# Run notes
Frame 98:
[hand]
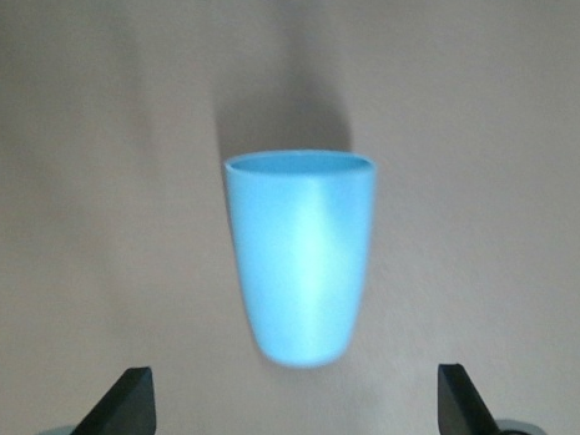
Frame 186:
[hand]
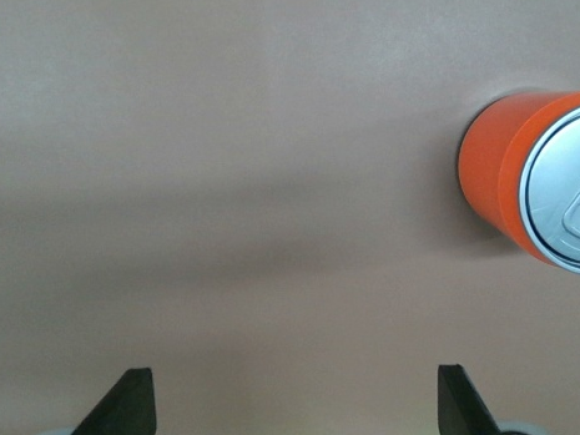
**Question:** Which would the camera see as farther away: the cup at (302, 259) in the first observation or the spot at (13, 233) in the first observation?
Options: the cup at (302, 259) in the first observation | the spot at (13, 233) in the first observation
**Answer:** the spot at (13, 233) in the first observation

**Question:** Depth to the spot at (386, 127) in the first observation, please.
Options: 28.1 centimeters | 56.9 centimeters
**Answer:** 28.1 centimeters

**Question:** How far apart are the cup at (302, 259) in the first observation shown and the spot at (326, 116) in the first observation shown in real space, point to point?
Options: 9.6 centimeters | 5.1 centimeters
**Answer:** 9.6 centimeters

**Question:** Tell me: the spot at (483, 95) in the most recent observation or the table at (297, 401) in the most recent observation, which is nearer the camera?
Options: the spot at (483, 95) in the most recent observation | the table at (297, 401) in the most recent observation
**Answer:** the spot at (483, 95) in the most recent observation

